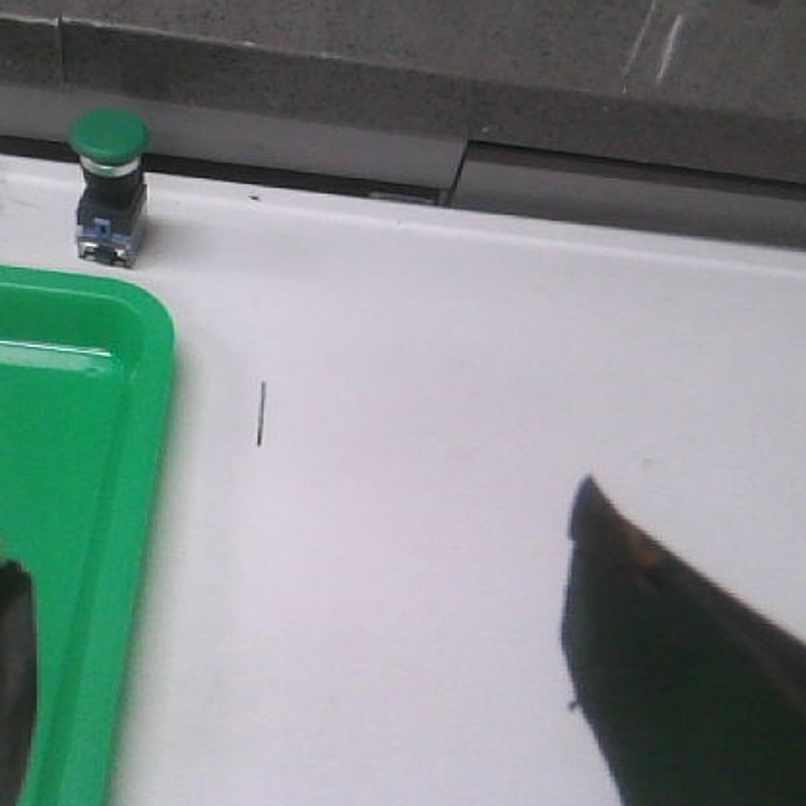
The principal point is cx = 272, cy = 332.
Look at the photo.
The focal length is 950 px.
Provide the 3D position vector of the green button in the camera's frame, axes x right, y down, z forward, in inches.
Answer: [-3.1, -3.8, 18.4]
